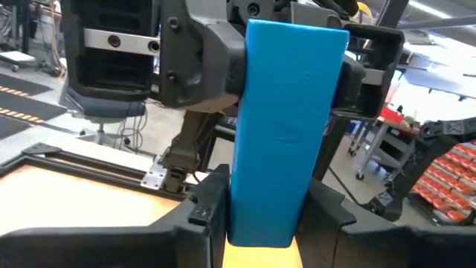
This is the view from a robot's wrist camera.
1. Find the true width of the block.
Around 2.7 cm, I'd say.
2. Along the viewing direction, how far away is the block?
Its depth is about 7.5 cm.
